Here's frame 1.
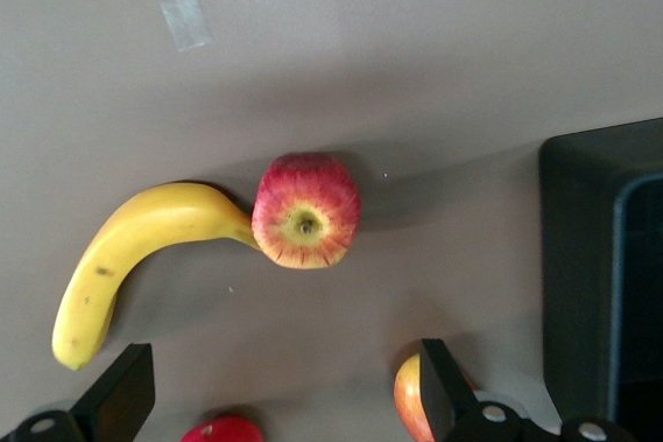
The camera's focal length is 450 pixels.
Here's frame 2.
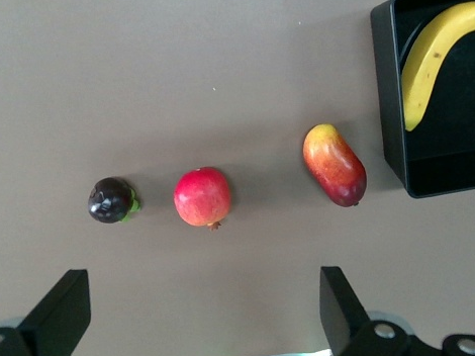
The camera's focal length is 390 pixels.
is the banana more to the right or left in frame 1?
left
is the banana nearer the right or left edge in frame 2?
right
